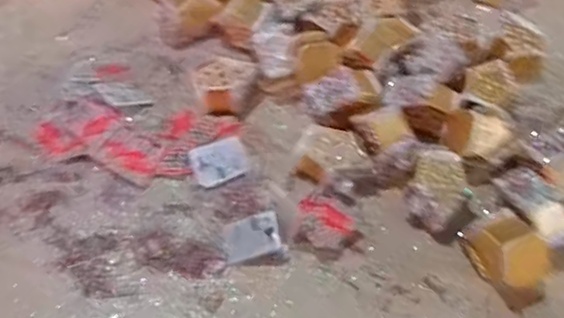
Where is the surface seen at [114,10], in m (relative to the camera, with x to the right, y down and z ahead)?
(-0.234, -0.207, 0.770)

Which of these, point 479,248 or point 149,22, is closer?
point 479,248

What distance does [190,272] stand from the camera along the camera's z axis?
0.569 meters

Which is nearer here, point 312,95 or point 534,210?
point 534,210

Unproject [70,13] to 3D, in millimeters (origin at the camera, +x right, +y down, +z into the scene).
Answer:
(-296, -204, 776)

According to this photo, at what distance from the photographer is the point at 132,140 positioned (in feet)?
2.100

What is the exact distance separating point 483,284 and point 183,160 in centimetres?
35.1

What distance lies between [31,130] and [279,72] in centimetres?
30.5

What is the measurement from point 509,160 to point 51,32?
24.18 inches

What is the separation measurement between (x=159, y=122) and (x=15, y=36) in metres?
0.263

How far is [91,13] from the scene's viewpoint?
77.5 centimetres

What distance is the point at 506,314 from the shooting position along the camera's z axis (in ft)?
1.784

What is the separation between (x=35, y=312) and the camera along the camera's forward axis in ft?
1.793

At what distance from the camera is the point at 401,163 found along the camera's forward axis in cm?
60.4

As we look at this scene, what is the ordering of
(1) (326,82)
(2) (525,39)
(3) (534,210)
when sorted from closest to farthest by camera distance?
(3) (534,210), (1) (326,82), (2) (525,39)

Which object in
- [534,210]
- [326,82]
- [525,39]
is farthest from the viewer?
[525,39]

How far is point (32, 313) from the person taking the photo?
0.546m

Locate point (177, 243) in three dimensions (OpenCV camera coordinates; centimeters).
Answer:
(-11.1, 9.0, 58.6)

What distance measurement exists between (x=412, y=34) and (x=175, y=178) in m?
0.338

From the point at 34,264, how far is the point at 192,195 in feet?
0.580

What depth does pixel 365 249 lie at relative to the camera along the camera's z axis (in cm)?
58.6

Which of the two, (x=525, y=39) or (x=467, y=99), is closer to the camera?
(x=467, y=99)

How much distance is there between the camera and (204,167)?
2.062 feet
